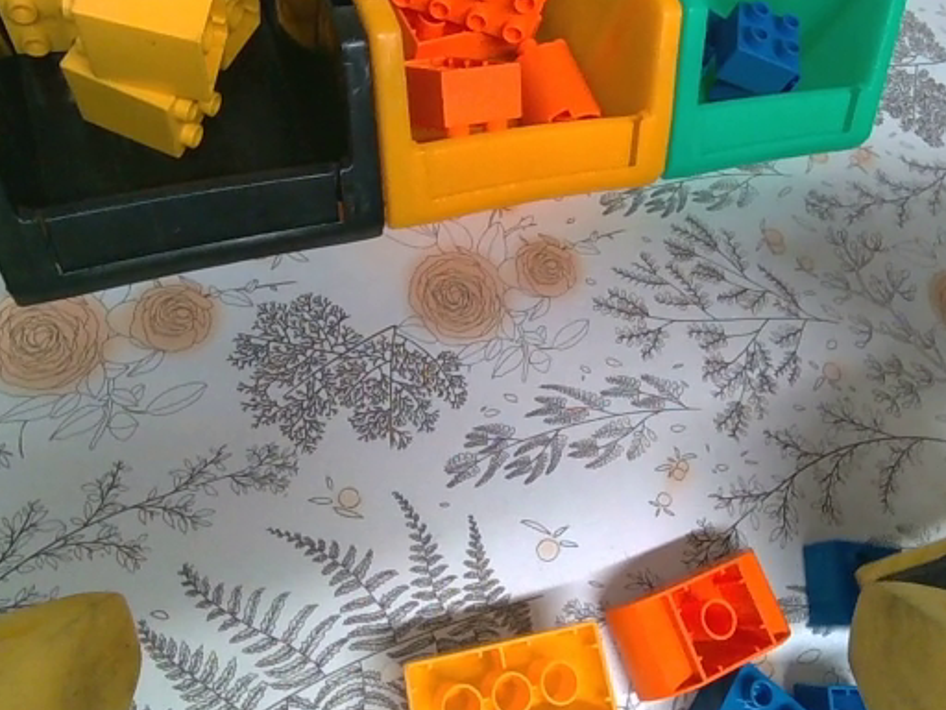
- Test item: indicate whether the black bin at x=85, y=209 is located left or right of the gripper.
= left
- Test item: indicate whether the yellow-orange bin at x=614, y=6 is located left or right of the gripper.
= right
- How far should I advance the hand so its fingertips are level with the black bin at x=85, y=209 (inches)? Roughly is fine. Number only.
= 6
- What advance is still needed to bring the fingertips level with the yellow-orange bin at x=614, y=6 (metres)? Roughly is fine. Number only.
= 0.25
